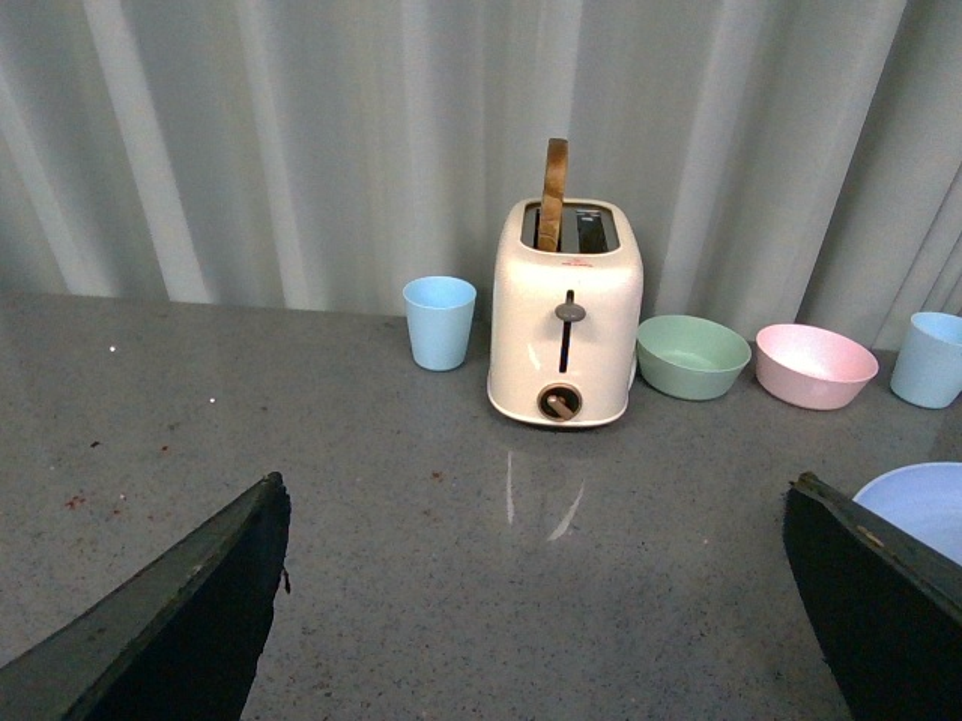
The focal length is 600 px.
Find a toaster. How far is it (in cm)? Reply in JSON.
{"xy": [565, 307], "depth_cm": 47.8}
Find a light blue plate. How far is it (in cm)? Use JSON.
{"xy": [917, 496], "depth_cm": 41.6}
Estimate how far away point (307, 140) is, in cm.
66.8
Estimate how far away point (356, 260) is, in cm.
76.1
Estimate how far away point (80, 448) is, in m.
0.53
